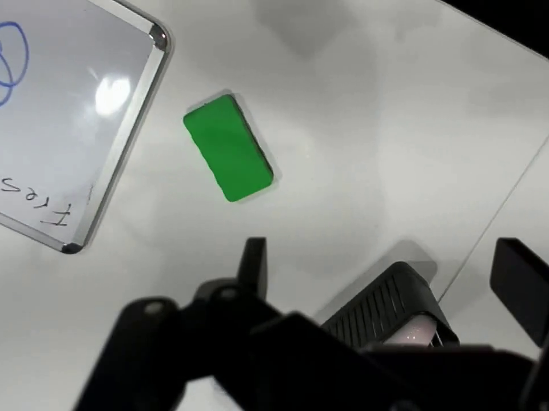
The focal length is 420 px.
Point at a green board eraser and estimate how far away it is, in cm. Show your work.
Position in the image: (216, 124)
Endpoints: (205, 104), (252, 193)
Apparent size = √((252 − 205)² + (193 − 104)²) = 101 px
Real size ≈ 10.4 cm
Distance from the camera = focal length × real size / apparent size = 420 × 10.4 / 101 = 43.2 cm
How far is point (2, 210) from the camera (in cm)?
47.5
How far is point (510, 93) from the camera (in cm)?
43.4
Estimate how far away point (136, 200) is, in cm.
47.9
